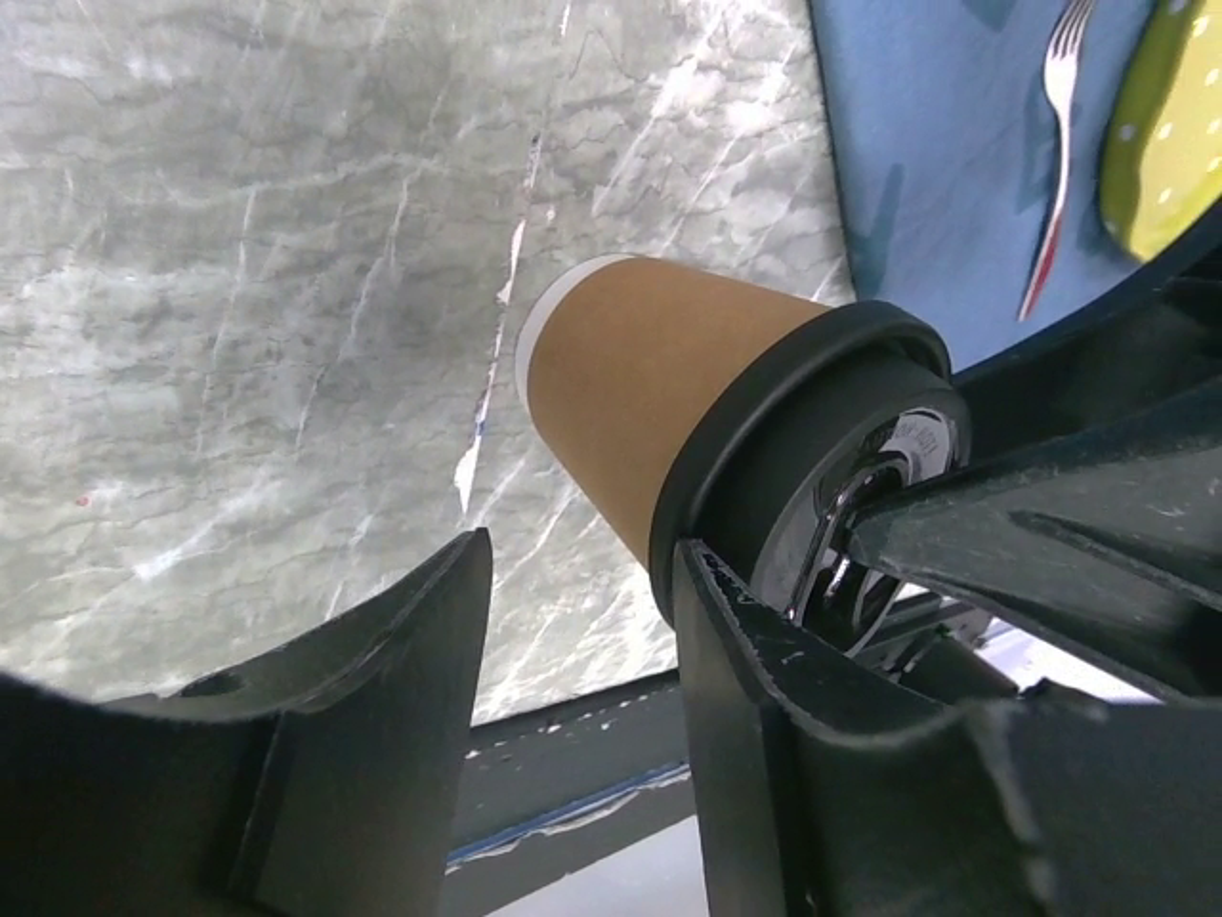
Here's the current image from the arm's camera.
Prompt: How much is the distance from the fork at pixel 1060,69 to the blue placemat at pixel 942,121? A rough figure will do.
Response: approx 8 cm

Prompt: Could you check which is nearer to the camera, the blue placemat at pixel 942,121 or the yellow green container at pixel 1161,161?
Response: Looks like the blue placemat.

